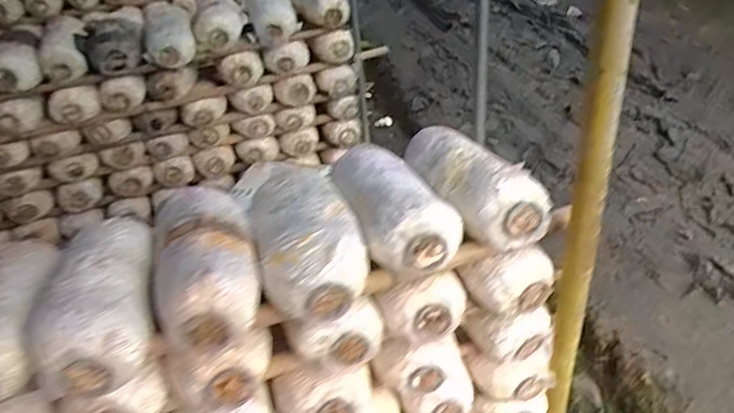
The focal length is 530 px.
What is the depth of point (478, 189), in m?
0.89
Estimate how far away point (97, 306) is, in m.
0.74
